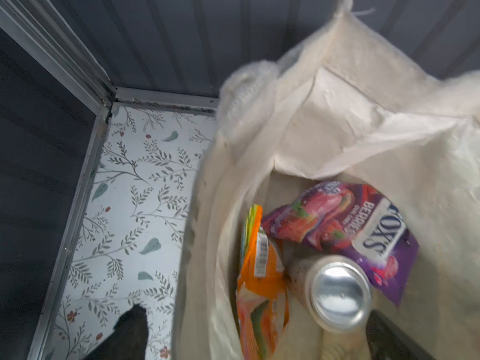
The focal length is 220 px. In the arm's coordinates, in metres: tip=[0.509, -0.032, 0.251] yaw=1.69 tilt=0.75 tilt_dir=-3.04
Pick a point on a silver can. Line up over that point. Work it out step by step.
Silver can: pixel (328, 282)
Where the gripper would land: (252, 296)
Offset right in the picture ≈ 0.063 m
Offset up in the picture ≈ 0.010 m
Picture right, in the arm's axes = (cos(yaw), sin(yaw)) = (cos(1.69), sin(1.69)) = (-0.119, 0.993)
Picture up, in the arm's axes = (-sin(yaw), cos(yaw)) = (-0.993, -0.119)
Move = offset right × picture right + offset up × picture up = 0.063 × (-0.119, 0.993) + 0.010 × (-0.993, -0.119) = (-0.017, 0.061) m
New position = tip + move = (0.509, -0.032) + (-0.017, 0.061) = (0.492, 0.029) m
Length of the move = √((-0.017)² + 0.061²) = 0.063 m
Lined up before moving (within 0.02 m)? 0.063 ≥ 0.02, so no
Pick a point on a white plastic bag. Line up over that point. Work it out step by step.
White plastic bag: pixel (460, 145)
Where the gripper would land: (252, 296)
Offset right in the picture ≈ 0.143 m
Offset up in the picture ≈ 0.095 m
Picture right, in the arm's axes = (cos(yaw), sin(yaw)) = (cos(1.69), sin(1.69)) = (-0.119, 0.993)
Picture up, in the arm's axes = (-sin(yaw), cos(yaw)) = (-0.993, -0.119)
Move = offset right × picture right + offset up × picture up = 0.143 × (-0.119, 0.993) + 0.095 × (-0.993, -0.119) = (-0.111, 0.131) m
New position = tip + move = (0.509, -0.032) + (-0.111, 0.131) = (0.398, 0.099) m
Length of the move = √((-0.111)² + 0.131²) = 0.172 m
Lined up before moving (within 0.02 m)? 0.172 ≥ 0.02, so no
